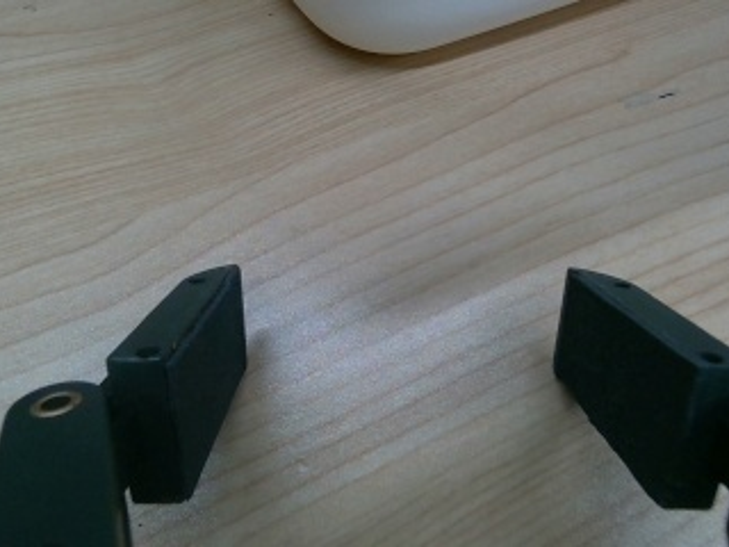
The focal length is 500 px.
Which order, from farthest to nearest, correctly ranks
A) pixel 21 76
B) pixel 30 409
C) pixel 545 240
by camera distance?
pixel 21 76, pixel 545 240, pixel 30 409

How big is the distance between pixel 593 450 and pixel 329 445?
0.053 m

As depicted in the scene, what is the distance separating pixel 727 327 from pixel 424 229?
0.236 feet

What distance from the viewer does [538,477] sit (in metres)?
0.097

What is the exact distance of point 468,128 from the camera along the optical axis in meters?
0.141

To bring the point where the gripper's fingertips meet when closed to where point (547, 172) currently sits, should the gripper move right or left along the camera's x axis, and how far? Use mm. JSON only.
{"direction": "right", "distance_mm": 42}

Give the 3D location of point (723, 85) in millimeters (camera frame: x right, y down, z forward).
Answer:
(109, -57, 152)

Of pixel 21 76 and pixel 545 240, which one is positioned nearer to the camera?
pixel 545 240

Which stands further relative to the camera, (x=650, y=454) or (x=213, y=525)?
(x=213, y=525)

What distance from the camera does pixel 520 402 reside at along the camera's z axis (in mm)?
104

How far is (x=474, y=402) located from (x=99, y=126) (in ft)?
0.410

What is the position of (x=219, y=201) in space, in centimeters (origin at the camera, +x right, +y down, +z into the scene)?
(-3.7, -1.9, 12.7)

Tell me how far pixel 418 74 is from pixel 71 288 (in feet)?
0.371

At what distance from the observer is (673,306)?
0.372 feet

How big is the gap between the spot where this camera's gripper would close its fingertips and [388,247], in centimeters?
1.6

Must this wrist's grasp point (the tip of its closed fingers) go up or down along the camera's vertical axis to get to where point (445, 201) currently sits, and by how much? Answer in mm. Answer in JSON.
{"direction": "up", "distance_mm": 26}

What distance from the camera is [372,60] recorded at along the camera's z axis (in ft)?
0.506

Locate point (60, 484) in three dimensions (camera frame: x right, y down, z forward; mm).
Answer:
(-32, 22, 51)

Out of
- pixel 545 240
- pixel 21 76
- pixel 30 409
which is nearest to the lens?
pixel 30 409

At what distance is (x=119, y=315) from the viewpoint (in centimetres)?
11.1

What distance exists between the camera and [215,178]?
0.427ft

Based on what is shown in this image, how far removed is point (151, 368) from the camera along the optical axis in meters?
0.065

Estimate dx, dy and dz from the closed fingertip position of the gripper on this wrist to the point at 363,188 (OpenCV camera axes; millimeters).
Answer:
(-7, -30, 16)

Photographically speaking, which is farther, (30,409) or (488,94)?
(488,94)

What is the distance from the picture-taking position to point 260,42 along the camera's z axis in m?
0.157

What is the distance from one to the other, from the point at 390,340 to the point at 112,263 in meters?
0.069

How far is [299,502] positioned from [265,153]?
88 millimetres
